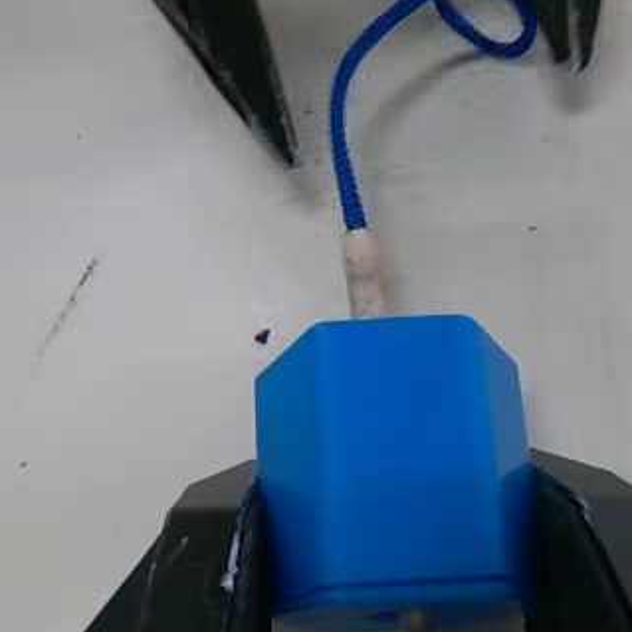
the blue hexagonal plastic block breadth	30 mm
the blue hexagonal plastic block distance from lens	80 mm
